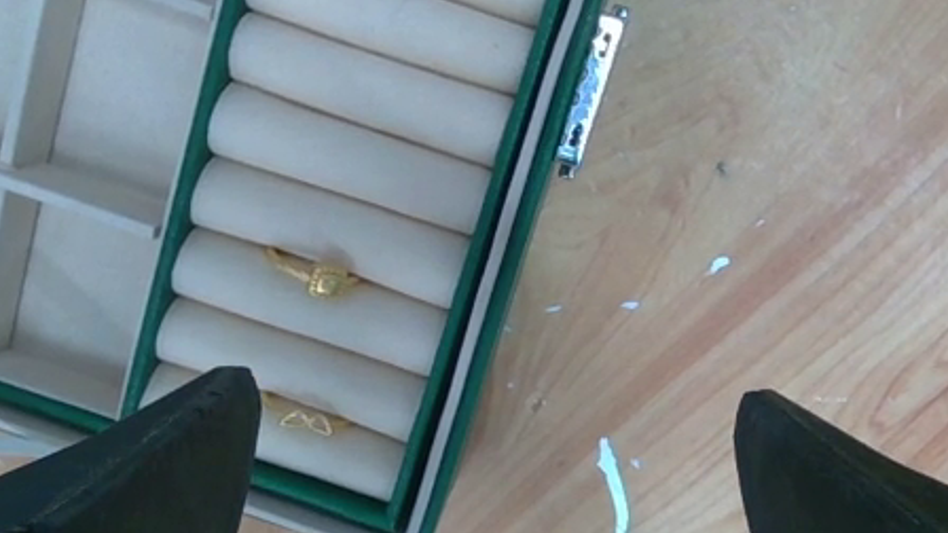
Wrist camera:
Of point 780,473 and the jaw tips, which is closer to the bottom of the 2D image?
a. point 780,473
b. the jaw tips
a.
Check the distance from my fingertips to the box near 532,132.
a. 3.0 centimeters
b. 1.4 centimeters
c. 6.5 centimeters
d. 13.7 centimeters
c.
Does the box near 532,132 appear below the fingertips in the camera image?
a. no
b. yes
a.
